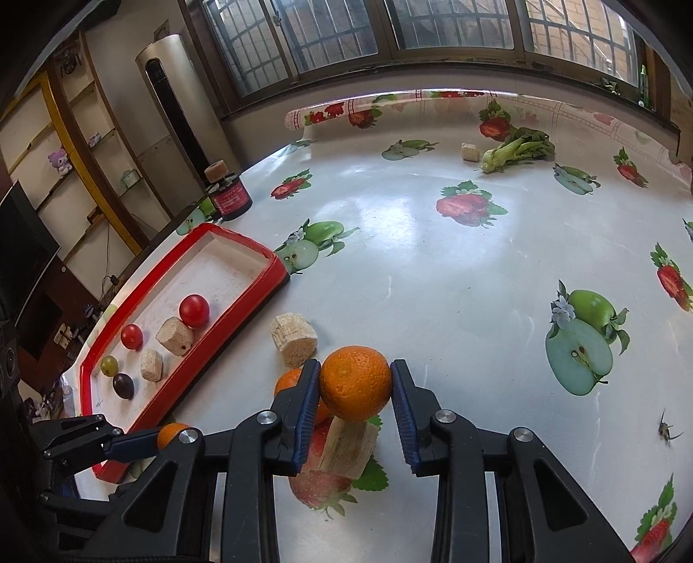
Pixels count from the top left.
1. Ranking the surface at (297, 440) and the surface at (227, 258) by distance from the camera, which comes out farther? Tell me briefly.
Farther: the surface at (227, 258)
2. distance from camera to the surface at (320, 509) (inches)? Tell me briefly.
The depth is 4.6 inches.
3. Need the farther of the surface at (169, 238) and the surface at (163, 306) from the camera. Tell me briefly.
The farther one is the surface at (169, 238).
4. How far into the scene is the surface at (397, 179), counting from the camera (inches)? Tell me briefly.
Depth: 12.4 inches.
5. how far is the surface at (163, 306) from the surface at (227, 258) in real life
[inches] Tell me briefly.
That's roughly 4.3 inches.
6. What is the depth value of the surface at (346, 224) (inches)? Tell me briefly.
Close to 10.9 inches.
